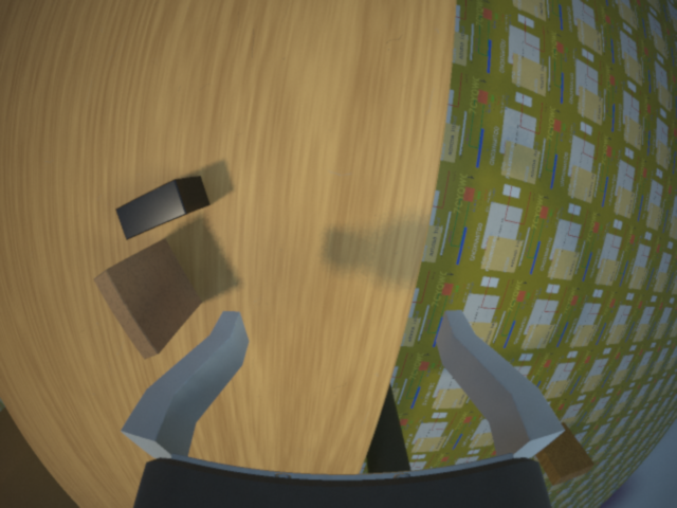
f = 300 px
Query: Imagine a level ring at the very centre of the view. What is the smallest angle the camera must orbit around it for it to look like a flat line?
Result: ~73 degrees.
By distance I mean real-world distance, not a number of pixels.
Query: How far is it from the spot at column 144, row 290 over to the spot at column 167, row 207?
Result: ~0.057 m.
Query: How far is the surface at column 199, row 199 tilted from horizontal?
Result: ~90 degrees.
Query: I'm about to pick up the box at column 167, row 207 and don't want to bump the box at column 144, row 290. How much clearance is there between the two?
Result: ~0.011 m.
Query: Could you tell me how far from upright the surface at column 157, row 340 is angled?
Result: ~1 degree.
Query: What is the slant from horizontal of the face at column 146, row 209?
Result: ~0 degrees.
